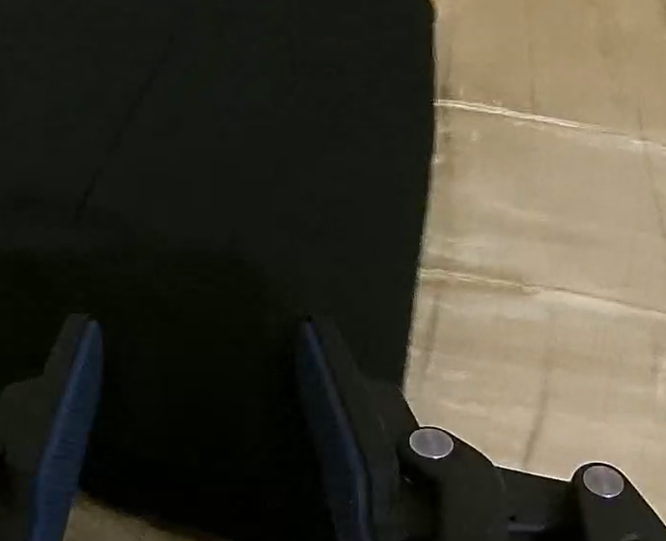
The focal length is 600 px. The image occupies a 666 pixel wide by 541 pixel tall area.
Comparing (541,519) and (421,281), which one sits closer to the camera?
(541,519)

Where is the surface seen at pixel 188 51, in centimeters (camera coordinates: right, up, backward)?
(-4.5, 7.0, -17.7)

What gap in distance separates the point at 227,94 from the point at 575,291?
0.120m

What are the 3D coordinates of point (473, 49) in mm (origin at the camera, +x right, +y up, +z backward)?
(60, 87, -226)

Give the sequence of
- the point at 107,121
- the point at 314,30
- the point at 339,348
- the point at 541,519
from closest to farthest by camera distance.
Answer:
the point at 541,519, the point at 339,348, the point at 107,121, the point at 314,30

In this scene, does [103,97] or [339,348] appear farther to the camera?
[103,97]

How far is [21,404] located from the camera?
8.2cm

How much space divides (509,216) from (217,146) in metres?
0.092

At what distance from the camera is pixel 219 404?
5.00 inches

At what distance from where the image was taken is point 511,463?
0.455ft

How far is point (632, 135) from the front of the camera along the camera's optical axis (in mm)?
204

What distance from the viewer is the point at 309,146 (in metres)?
0.163

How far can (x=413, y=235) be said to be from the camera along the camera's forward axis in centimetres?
15.4

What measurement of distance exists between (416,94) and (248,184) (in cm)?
6.7

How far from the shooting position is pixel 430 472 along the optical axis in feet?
0.259

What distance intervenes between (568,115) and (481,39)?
0.052 meters

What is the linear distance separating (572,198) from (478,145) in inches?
1.48

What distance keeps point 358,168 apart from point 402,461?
0.097m

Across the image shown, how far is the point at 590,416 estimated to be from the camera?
14.6 centimetres

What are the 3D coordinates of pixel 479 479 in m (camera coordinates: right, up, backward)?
(0.021, -0.029, -0.078)

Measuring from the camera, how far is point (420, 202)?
160 millimetres

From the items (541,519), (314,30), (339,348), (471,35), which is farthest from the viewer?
(471,35)

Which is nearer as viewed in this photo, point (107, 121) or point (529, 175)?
point (107, 121)
